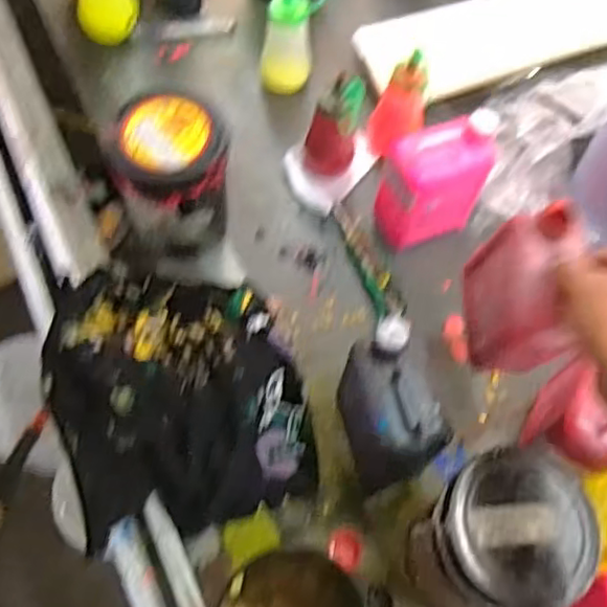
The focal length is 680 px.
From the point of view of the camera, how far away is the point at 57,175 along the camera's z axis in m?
0.78

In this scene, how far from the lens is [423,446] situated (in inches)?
21.39

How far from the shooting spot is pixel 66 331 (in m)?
0.63

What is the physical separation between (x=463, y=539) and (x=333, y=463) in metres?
0.19

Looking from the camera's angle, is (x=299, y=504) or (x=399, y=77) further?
(x=399, y=77)

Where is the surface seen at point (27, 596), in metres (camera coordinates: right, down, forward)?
(-0.467, 0.493, 1.278)

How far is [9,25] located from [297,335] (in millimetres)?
551

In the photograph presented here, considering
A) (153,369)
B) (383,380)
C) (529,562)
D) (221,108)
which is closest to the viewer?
(529,562)

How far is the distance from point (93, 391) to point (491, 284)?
35.3 cm

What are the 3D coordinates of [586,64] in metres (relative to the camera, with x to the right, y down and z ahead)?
(0.364, -0.307, 0.824)

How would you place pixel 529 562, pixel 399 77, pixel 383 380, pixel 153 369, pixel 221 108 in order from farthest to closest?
pixel 221 108 > pixel 399 77 > pixel 153 369 > pixel 383 380 > pixel 529 562

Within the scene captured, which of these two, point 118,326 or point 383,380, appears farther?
point 118,326

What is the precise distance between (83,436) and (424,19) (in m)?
0.67

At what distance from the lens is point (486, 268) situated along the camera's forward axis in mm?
561

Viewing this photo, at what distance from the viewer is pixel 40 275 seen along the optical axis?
702mm

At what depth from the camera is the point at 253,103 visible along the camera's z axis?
2.759 feet

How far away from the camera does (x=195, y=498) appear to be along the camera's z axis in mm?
601

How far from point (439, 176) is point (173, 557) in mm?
416

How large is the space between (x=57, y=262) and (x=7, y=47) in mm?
318

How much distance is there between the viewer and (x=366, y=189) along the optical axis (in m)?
0.79

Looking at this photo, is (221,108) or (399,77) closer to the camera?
(399,77)

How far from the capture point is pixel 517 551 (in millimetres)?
483

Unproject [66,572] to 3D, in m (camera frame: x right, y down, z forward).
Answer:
(-0.410, 0.464, 1.294)
